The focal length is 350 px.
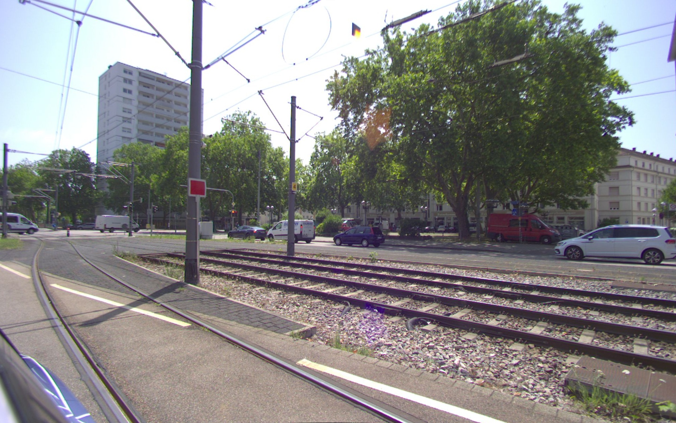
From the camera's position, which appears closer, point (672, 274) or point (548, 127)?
point (672, 274)

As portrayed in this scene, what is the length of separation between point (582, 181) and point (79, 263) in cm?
5131

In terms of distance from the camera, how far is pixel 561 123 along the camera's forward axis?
34772mm

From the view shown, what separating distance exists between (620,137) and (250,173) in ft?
179

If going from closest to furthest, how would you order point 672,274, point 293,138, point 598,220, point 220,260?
point 672,274 < point 220,260 < point 293,138 < point 598,220

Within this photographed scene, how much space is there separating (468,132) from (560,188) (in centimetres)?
2492

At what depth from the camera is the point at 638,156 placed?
72.7 m

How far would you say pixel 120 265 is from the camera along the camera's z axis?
36.9 ft

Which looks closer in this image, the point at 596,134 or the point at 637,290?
the point at 637,290

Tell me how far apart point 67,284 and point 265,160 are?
58.3m

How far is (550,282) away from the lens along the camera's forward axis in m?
9.69

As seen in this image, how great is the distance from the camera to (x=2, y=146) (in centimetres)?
2836

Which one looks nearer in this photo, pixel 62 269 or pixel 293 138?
pixel 62 269

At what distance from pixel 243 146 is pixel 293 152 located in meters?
51.9

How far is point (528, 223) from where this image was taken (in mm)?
28878

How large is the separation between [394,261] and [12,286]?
11.3 m

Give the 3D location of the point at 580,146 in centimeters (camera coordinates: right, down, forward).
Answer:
(2226, -556, 3160)

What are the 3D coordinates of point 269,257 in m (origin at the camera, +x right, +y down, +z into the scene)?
(-2.84, 2.08, 15.83)

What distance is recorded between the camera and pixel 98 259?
12.9 m

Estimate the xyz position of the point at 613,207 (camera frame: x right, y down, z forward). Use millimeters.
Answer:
(57254, -487, 71761)

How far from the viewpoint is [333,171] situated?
74.4 meters

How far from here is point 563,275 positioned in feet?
33.8

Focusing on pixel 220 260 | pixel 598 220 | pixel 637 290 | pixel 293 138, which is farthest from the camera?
pixel 598 220
